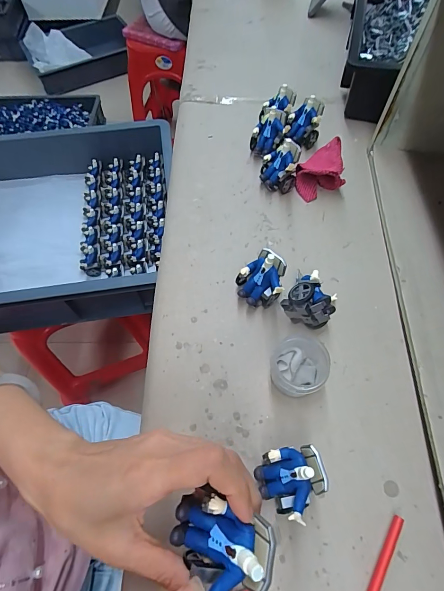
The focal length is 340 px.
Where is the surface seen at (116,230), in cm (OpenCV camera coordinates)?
(-21.4, -13.2, 68.4)

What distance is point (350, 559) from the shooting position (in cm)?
27.3

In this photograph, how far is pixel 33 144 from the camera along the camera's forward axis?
750mm

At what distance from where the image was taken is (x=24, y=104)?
5.616 ft

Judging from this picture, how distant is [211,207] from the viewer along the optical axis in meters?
0.46

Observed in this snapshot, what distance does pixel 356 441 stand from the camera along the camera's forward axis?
0.32 meters

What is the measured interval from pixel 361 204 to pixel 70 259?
564mm

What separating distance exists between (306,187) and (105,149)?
513 mm

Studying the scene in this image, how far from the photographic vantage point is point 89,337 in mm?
1163

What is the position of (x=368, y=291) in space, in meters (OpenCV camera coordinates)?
(0.172, -0.005, 0.399)

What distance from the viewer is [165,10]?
1.14 meters

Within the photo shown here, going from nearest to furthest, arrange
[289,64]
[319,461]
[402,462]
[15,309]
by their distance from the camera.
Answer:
[319,461]
[402,462]
[15,309]
[289,64]

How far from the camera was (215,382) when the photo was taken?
34.6 centimetres

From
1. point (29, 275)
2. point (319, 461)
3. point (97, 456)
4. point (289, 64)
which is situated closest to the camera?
point (97, 456)

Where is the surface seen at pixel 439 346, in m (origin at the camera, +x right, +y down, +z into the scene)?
(0.224, 0.053, 0.348)

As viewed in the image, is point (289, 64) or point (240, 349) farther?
point (289, 64)

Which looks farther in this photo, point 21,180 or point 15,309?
point 21,180

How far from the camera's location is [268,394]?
34.0 cm

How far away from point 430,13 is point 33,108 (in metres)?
1.90

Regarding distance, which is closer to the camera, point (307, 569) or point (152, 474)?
point (152, 474)

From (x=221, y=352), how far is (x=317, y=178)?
0.28 meters

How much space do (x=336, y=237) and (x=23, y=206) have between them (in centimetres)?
71.7

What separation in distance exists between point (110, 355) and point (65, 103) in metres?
1.39
